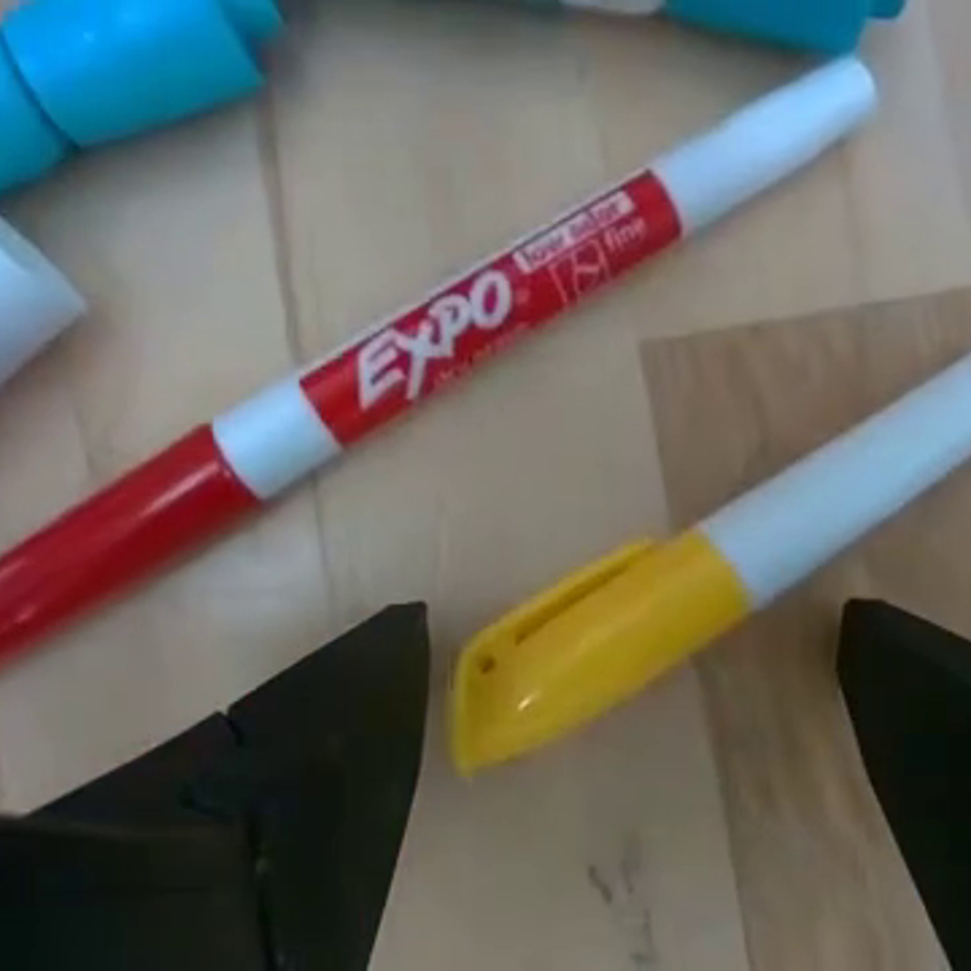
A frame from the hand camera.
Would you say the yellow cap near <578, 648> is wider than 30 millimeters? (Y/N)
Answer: N
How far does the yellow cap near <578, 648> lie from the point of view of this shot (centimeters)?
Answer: Somewhere near 9.8 centimeters.
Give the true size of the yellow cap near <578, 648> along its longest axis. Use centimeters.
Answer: I'd guess 3.7 centimeters.
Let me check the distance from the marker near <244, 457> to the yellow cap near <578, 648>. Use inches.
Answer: Best guess: 1.7 inches.
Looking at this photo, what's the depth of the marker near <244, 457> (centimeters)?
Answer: Close to 9.9 centimeters.
